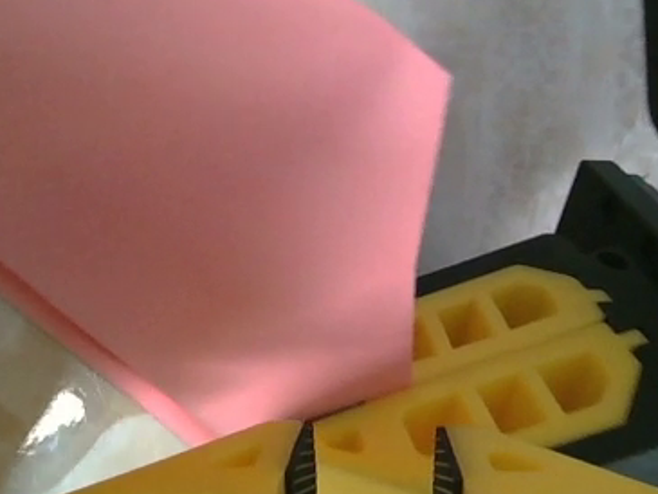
**Question:** Give me the fingertip distance to the paper located at [130, 121].
**Answer:** About 5.5 cm.

